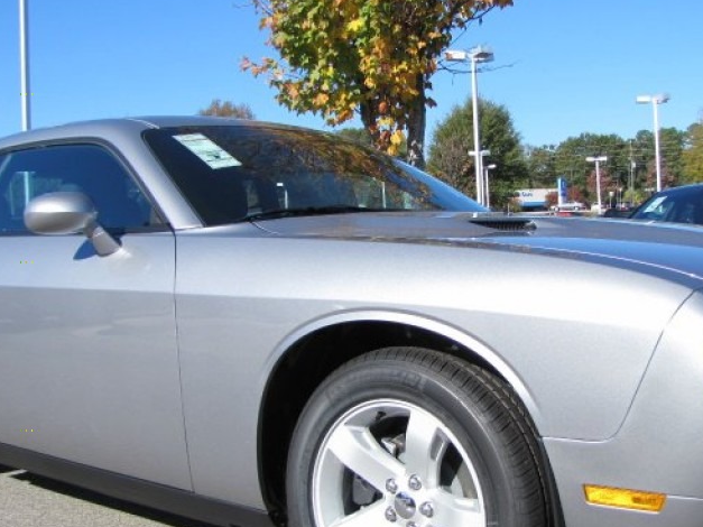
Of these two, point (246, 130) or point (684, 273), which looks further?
point (246, 130)

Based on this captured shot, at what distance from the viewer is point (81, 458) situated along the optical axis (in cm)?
327

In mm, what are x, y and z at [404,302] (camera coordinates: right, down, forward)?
(133, 98, 2439)

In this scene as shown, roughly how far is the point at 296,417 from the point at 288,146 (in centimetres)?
121

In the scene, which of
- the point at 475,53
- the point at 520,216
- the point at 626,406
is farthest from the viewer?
the point at 475,53

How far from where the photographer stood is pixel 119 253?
123 inches

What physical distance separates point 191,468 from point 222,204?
0.85m

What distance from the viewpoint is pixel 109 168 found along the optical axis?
11.4 feet

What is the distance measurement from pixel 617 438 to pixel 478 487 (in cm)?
37

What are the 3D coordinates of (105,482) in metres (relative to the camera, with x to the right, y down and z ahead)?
(-0.82, 0.73, 3.22)

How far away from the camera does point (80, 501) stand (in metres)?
4.04

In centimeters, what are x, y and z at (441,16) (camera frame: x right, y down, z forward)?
(80, -220, 868)

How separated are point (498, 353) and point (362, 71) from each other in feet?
21.5

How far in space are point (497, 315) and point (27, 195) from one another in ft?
7.51

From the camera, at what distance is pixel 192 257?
9.63 feet

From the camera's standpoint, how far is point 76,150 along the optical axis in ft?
11.9

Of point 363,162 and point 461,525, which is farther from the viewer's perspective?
point 363,162

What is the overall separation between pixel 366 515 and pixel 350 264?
669mm

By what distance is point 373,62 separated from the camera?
8357 millimetres

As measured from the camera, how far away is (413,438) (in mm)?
2409

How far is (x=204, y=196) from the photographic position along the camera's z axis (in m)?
3.17

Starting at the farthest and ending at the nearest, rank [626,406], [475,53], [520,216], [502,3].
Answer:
[475,53] > [502,3] > [520,216] > [626,406]

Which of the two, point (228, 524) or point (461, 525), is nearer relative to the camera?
point (461, 525)
